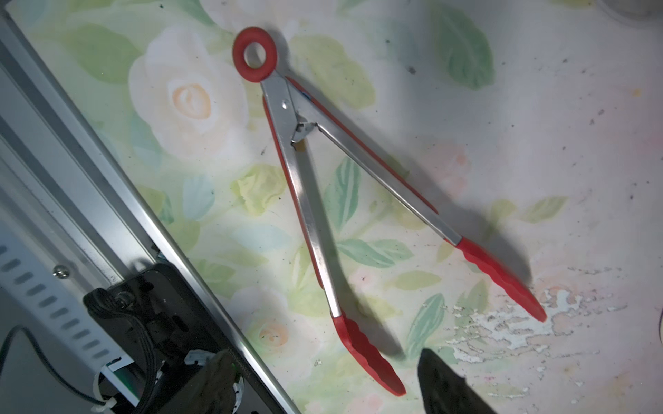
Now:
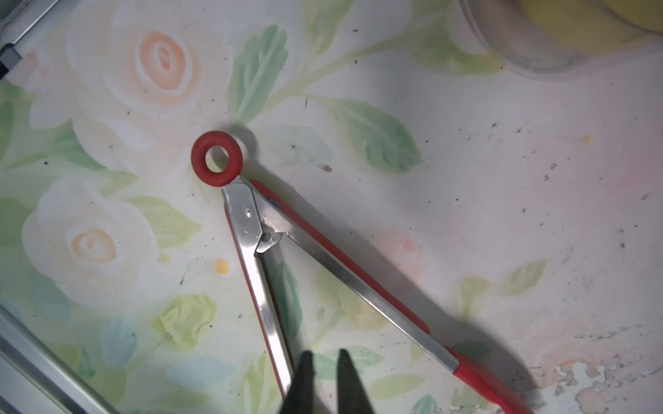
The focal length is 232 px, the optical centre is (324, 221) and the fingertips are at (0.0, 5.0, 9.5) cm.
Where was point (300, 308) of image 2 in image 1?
[357, 197]
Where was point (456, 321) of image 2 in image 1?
[480, 235]
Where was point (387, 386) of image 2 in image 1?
[409, 279]
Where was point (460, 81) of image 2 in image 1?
[551, 9]
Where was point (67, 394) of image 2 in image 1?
[148, 234]
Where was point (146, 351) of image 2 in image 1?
[221, 210]
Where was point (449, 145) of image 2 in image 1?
[521, 71]
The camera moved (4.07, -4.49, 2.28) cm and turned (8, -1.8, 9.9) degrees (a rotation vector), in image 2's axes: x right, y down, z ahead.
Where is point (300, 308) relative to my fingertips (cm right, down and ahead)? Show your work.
In image 1: (357, 197)
Lens distortion: small, but non-square pixels can throw off triangulation
Estimated depth ≈ 13.5 cm
Right of the camera ≈ -1.4 cm
Down from the camera ≈ 4.7 cm
From the fingertips = (right, down, depth) - fingertips = (-1.4, 4.7, 13.5) - (0.0, 5.0, 9.5) = (-1.4, -0.3, 4.0) cm
Between the fingers? no
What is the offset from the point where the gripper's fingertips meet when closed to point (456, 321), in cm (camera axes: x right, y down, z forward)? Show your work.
In image 1: (480, 235)
Lens distortion: small
Without the rotation = (480, 235) rotated by (-8, 1.8, -9.9) degrees = (495, 240)
Disparity in y = 240 - 321 = -81 px
Pixels from centre = 240 - 221 = 19 px
Depth = (focal length · move down - pixels from centre · move ahead) / disparity = (232 · (-4.49) - 19 · 2.28) / (-81) = (-1041.68 - 43.32) / (-81) = -1085 / (-81) = 13.4 cm
Right of the camera ≈ 7.7 cm
Down from the camera ≈ 5.4 cm
From the fingertips = (right, down, depth) - fingertips = (7.7, 5.4, 13.4) - (0.0, 5.0, 9.5) = (7.7, 0.4, 3.9) cm
Between the fingers? no
